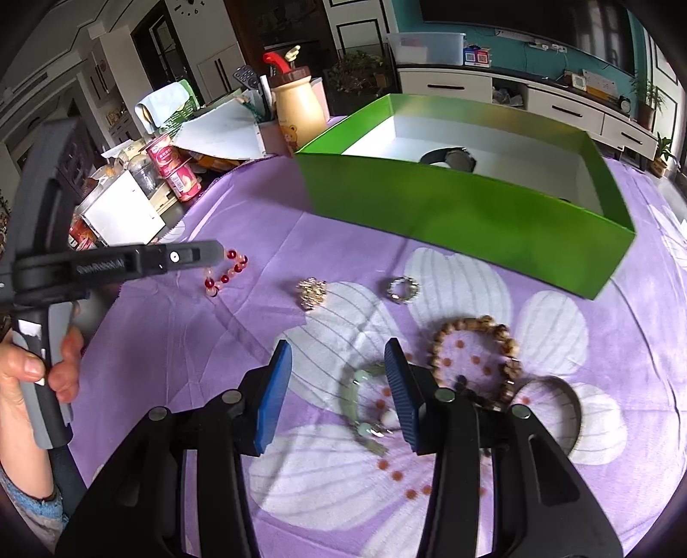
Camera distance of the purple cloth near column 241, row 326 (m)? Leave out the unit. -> 0.197
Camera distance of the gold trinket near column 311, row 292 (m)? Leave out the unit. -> 0.193
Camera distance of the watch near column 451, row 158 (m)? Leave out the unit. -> 0.254
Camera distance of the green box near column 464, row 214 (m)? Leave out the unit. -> 0.165
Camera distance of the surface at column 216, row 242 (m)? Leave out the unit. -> 0.173
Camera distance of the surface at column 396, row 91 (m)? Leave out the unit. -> 1.465
